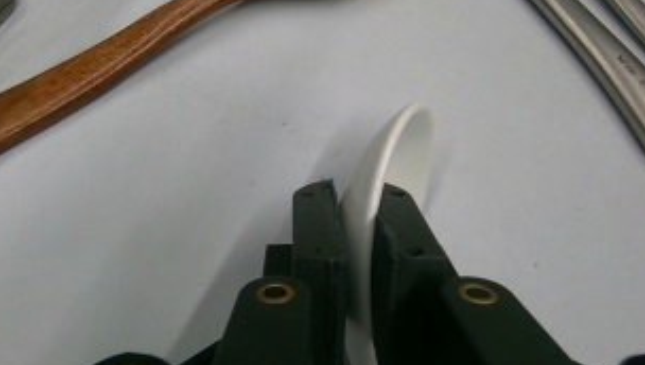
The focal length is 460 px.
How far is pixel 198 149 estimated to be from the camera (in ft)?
0.43

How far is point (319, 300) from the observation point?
0.250 ft

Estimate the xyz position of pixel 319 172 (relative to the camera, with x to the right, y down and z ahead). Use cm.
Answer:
(-0.1, -0.3, 13.4)

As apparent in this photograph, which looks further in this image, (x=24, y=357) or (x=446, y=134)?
(x=446, y=134)

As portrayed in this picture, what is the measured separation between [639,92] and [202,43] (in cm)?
14.1

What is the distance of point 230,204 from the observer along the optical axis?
126 mm

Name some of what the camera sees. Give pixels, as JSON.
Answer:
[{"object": "white spoon", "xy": [395, 164]}]

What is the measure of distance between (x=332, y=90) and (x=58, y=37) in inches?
3.51

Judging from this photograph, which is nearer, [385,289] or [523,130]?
[385,289]

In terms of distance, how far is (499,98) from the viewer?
5.95 inches

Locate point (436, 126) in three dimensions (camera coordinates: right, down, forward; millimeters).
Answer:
(35, -17, 144)

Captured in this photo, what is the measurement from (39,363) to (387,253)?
0.286 ft

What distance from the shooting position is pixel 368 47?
15.5 cm

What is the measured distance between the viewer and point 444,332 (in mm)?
67

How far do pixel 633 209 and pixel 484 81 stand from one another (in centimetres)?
5.8

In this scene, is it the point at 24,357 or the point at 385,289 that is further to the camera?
the point at 24,357

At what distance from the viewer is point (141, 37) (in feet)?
0.45

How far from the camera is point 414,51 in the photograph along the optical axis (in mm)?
156
